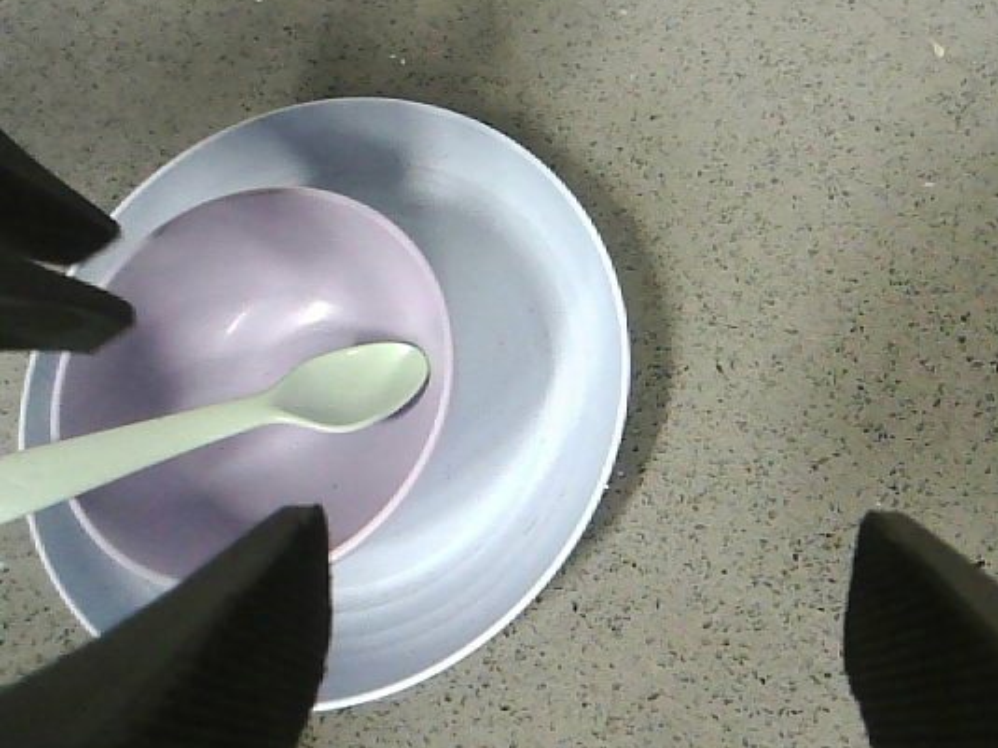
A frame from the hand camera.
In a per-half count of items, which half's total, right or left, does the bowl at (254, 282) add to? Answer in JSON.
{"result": "left"}

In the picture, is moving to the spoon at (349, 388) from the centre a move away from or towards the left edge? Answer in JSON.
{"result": "towards"}

